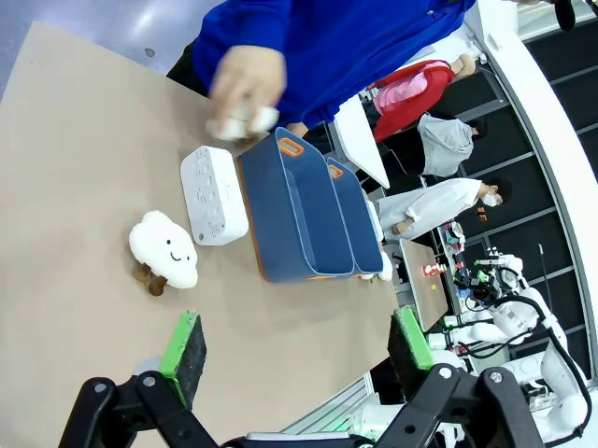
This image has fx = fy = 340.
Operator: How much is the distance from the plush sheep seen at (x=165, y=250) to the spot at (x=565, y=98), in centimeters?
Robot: The plush sheep seen at (x=165, y=250) and the spot at (x=565, y=98) are 510.2 cm apart.
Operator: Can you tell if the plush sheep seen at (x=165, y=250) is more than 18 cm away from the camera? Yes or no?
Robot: Yes.
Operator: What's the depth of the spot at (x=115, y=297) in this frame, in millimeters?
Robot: From the viewpoint of this photo, the spot at (x=115, y=297) is 332 mm away.
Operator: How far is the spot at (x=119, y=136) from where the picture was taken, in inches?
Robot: The spot at (x=119, y=136) is at a depth of 15.7 in.
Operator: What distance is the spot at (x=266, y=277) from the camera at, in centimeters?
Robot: From the viewpoint of this photo, the spot at (x=266, y=277) is 57.4 cm away.
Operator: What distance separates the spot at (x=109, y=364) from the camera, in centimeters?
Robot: The camera is separated from the spot at (x=109, y=364) by 29.7 cm.
